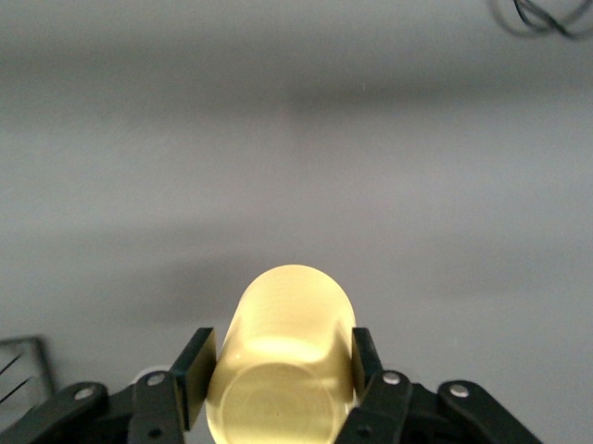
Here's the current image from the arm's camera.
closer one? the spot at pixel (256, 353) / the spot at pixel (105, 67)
The spot at pixel (256, 353).

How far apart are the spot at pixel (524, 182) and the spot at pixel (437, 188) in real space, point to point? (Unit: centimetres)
11.0 cm.

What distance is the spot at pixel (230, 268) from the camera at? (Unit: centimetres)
46.2 cm.

